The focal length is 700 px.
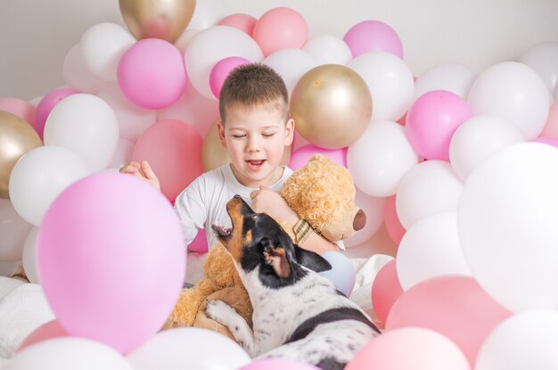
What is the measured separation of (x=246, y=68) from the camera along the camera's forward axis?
2.45m

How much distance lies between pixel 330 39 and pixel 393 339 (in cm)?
226

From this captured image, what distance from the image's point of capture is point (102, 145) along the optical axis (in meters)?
2.92

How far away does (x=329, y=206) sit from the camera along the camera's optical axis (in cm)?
210

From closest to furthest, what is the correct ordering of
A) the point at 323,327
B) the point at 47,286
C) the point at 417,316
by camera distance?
the point at 47,286
the point at 417,316
the point at 323,327

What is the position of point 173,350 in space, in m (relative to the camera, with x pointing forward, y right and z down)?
(1.16, -0.17, 0.27)

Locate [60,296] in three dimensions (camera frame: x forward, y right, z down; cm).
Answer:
(112, -35, 18)

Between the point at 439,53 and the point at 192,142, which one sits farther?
the point at 439,53

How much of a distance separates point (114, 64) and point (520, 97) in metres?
1.76

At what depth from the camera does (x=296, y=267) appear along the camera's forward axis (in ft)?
6.05

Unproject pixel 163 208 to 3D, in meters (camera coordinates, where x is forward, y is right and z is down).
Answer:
(1.17, -0.19, 0.04)

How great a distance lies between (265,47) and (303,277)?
1.65 m

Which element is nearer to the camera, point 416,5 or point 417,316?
point 417,316

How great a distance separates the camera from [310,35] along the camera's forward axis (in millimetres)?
3756

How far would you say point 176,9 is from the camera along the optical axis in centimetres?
305

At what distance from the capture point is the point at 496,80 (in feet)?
9.50

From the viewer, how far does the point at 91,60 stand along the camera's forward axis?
3123 mm

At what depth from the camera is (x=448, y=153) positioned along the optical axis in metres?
2.90

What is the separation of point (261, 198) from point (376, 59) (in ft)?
3.80

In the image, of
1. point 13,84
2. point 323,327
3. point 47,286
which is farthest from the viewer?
point 13,84

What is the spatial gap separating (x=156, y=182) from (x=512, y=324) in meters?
1.26

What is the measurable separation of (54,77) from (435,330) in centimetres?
331

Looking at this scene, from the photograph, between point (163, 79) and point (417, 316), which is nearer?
point (417, 316)
